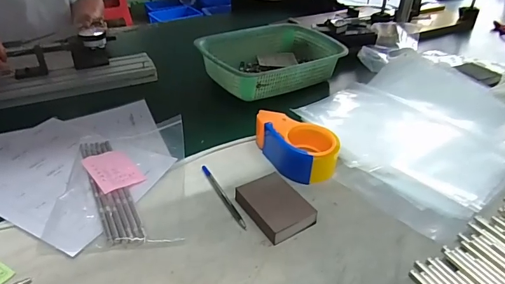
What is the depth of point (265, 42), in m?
0.816
